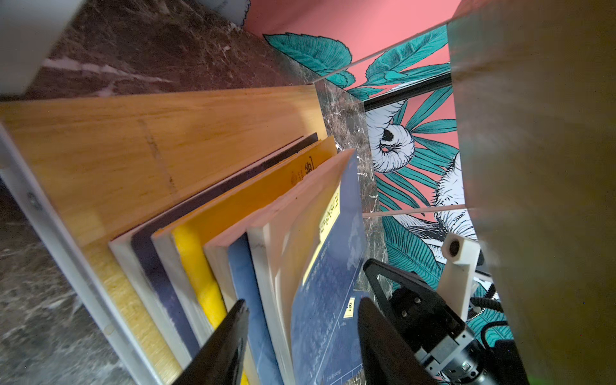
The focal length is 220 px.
Pick the item nearer the photo's right edge: the yellow label near [330, 215] or the book near [184, 334]? the yellow label
If the camera image were flipped horizontally, on which side of the yellow label near [330, 215] would the book near [184, 334] appear, right or left? right
If the picture were flipped upside down, would the book near [184, 334] be above the yellow label near [330, 215]? yes
To focus on the book near [184, 334] instead of the yellow label near [330, 215], should a photographer set the lens nearer or farther? nearer
